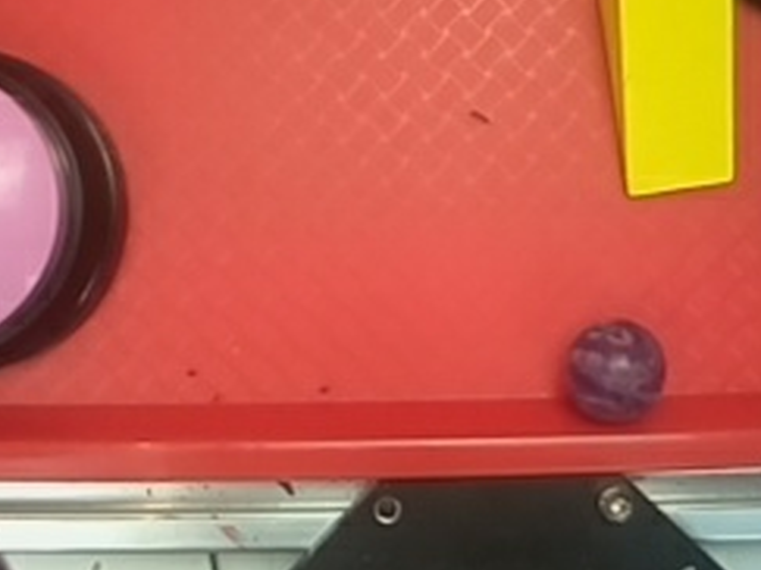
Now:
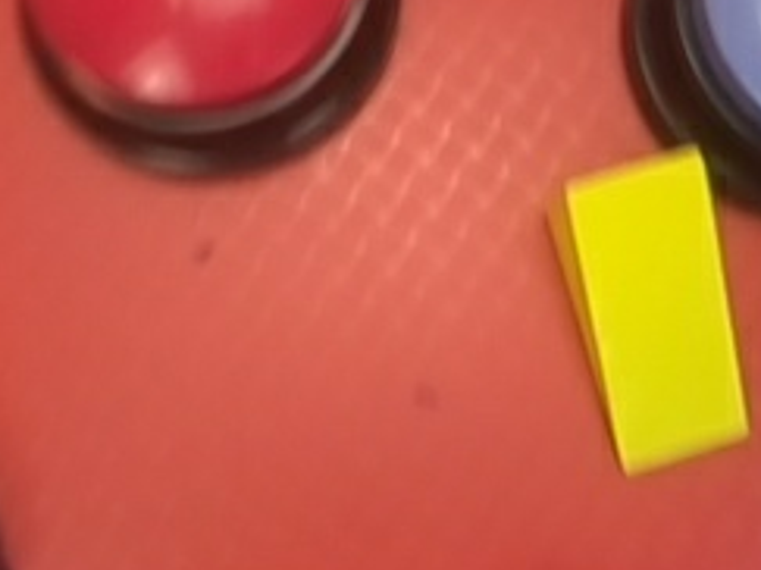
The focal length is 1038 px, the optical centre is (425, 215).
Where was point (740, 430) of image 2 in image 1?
[727, 179]
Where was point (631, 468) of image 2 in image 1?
[634, 192]
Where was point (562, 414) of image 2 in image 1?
[586, 150]
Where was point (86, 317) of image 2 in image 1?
[215, 20]
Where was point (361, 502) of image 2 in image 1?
[417, 195]
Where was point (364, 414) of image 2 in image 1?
[428, 127]
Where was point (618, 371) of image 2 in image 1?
[637, 114]
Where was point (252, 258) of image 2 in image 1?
out of view
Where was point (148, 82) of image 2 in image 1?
out of view
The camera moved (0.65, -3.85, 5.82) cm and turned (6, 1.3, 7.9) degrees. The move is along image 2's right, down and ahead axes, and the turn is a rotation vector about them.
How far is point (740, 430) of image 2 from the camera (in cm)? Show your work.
Same point in image 1: (727, 179)
Lens distortion: small
With the camera's turn undone = (727, 179) rotated by (-6, -1.3, -7.9) degrees = (701, 248)
Disparity in y = 248 - 430 = -182 px
Pixels from centre = 248 - 215 = 33 px
Depth = (focal length * move down - pixels from centre * move ahead) / disparity = (1038 * (-3.85) - 33 * 5.82) / (-182) = (-3996.3 - 192.06) / (-182) = -4188.36 / (-182) = 23.0 cm
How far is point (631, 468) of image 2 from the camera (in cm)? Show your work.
Same point in image 1: (634, 192)
Lens distortion: small
With the camera's turn undone = (634, 192) rotated by (-6, -1.3, -7.9) degrees = (612, 274)
Disparity in y = 274 - 468 = -194 px
Pixels from centre = 274 - 215 = 59 px
Depth = (focal length * move down - pixels from centre * move ahead) / disparity = (1038 * (-3.85) - 59 * 5.82) / (-194) = (-3996.3 - 343.38) / (-194) = -4339.68 / (-194) = 22.4 cm
